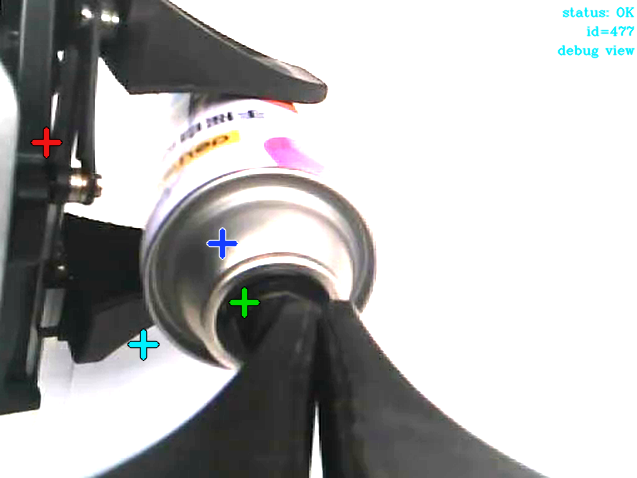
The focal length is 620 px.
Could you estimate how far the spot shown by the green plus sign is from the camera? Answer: approximately 13.2 cm
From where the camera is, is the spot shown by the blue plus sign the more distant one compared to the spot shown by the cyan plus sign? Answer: no
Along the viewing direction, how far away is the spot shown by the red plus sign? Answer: approximately 13.9 cm
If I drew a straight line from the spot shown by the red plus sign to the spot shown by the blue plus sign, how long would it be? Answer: approximately 4.7 cm
